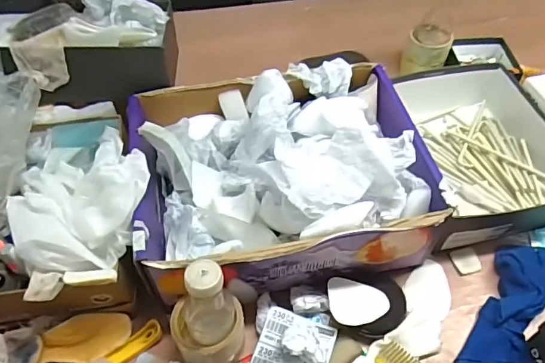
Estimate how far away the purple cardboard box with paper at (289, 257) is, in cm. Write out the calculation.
Opposite edges: (133, 224), (441, 176)
Physical span ≈ 45.3 cm
Span in the image = √((441 - 133)² + (224 - 176)²) = 312 px
Focal length ≈ 460 px
Distance = focal length × physical span / span in the image = 460 × 45.3 / 312 = 66.8 cm
